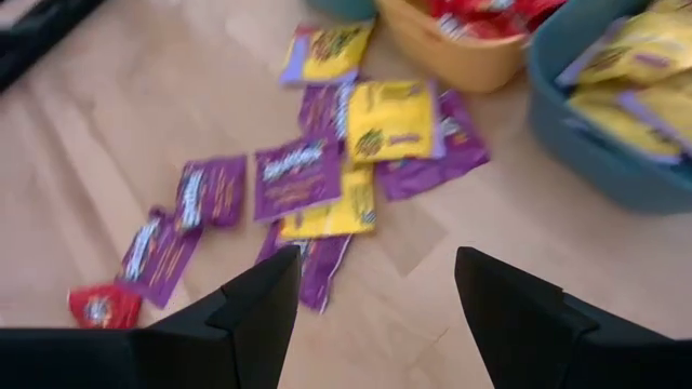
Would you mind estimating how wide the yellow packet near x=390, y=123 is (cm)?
Around 8 centimeters
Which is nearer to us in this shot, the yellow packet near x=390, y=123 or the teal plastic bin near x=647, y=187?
The teal plastic bin
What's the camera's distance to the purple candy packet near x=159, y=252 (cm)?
Around 32 centimeters
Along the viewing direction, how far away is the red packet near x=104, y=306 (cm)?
Around 32 centimeters
